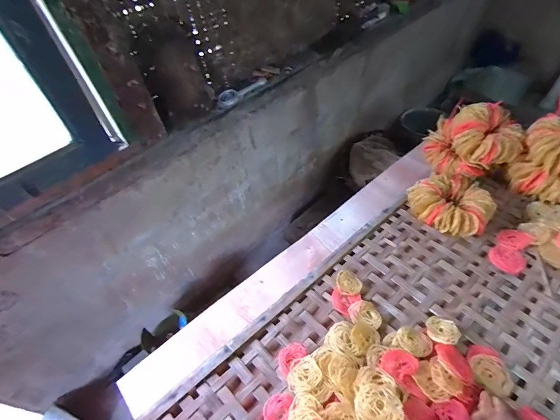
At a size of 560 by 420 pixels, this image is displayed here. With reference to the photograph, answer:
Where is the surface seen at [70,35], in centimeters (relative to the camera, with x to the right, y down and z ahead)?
(-44.7, -37.5, 68.4)

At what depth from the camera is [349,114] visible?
1.471 m

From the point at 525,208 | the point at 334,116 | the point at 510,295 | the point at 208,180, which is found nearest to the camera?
the point at 510,295

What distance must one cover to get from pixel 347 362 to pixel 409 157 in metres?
0.631

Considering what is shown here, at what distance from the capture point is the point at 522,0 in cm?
185.0

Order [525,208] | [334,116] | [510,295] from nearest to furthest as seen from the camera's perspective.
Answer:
[510,295] < [525,208] < [334,116]

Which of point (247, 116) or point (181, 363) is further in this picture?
point (247, 116)

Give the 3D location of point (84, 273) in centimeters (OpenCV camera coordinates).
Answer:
(-60.1, 19.5, 99.2)

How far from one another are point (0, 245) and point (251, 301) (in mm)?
638

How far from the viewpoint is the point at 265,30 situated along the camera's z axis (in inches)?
44.49

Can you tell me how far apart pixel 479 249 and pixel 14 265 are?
117.2 centimetres

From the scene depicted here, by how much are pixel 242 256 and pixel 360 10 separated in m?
1.220

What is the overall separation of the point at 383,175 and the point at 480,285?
0.383 meters

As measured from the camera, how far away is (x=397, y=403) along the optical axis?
19.95 inches

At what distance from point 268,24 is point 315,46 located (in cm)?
30.3

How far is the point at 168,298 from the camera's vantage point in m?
1.306

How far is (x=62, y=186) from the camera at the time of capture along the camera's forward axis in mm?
849

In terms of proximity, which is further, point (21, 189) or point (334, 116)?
point (334, 116)

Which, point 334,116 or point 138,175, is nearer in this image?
point 138,175

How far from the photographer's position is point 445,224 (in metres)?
0.748

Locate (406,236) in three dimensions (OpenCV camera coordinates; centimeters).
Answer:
(32.0, 6.6, 78.5)

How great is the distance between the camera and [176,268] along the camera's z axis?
1.268 metres

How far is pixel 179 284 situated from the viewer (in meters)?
1.318
